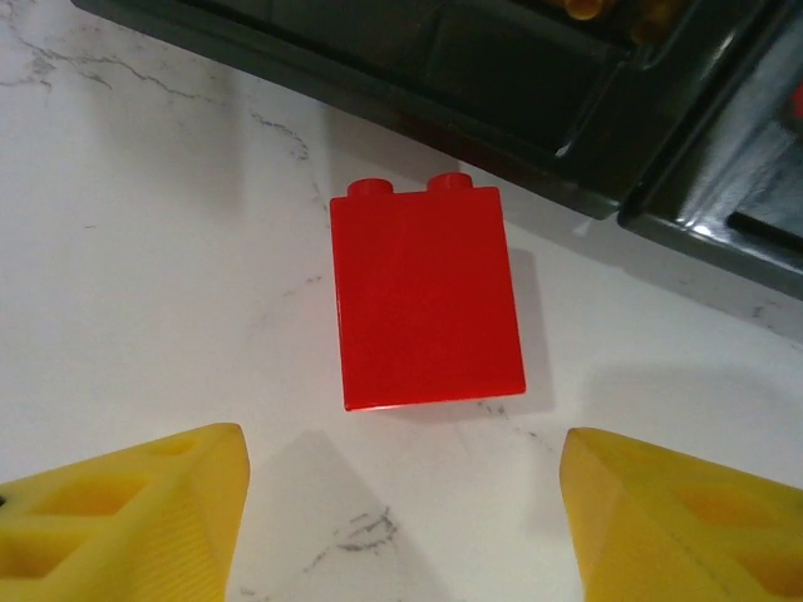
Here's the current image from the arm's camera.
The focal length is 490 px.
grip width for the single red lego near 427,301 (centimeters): 3.1
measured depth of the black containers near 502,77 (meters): 0.086
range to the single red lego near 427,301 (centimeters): 8.7
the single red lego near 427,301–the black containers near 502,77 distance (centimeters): 4.2
